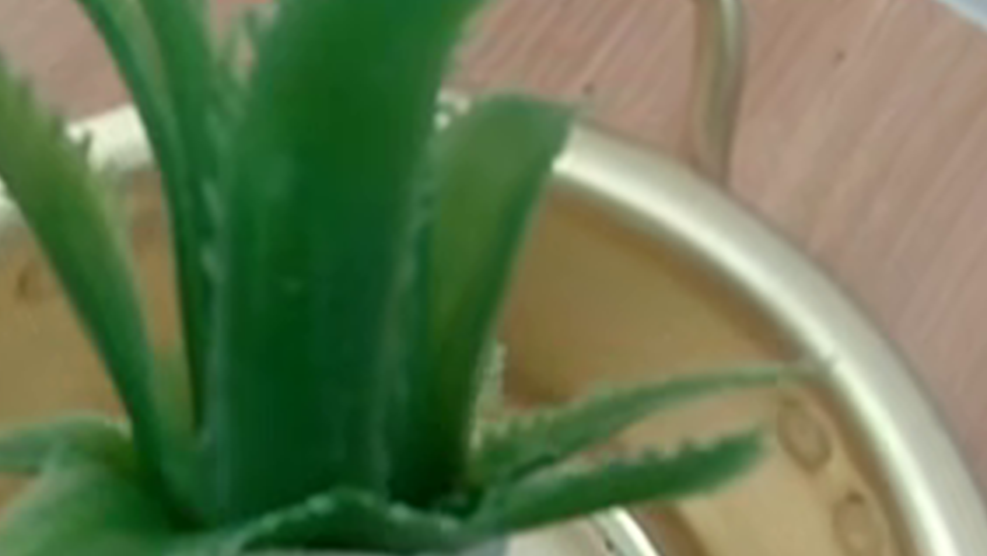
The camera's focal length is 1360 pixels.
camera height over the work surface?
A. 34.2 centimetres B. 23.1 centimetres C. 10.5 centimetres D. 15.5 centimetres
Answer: B
